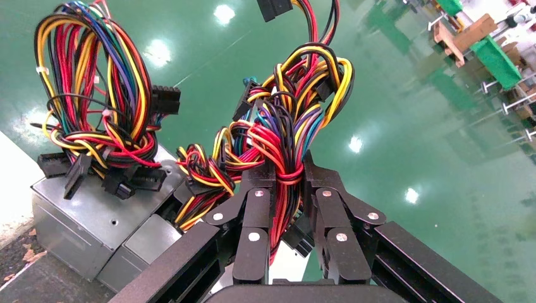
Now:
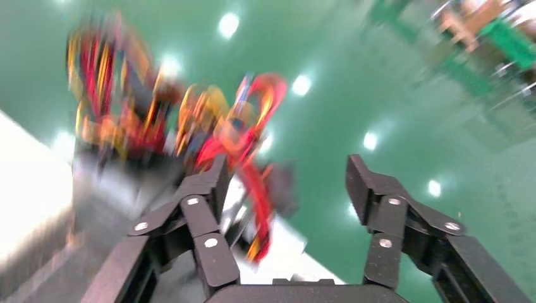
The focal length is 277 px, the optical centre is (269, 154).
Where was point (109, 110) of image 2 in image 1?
[87, 114]
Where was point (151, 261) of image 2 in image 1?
on the gripper
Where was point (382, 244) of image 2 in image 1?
on the gripper
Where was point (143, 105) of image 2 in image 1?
[128, 112]
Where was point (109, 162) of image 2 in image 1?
[83, 174]
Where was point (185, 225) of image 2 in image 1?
on the gripper
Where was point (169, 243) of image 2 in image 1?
on the gripper
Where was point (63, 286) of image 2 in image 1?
out of view
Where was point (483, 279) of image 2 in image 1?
on the gripper
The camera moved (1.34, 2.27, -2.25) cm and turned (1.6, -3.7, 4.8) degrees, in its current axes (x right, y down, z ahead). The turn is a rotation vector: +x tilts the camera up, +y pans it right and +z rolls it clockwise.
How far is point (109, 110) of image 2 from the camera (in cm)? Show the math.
In image 1: (87, 114)
Lens distortion: small
Without the rotation = (87, 114) rotated by (-1.6, 3.7, -4.8) degrees = (110, 137)
Disparity in y = 137 - 110 = 27 px
Pixels from centre = 137 - 154 = -17 px
Depth = (focal length * move down - pixels from centre * move ahead) / disparity = (277 * 2.27 - (-17) * (-2.25)) / 27 = (628.79 - 38.25) / 27 = 590.54 / 27 = 21.9 cm
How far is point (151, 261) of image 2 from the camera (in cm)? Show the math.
In image 1: it moves with the camera, so can't triangulate
Estimated depth ~ 9.2 cm
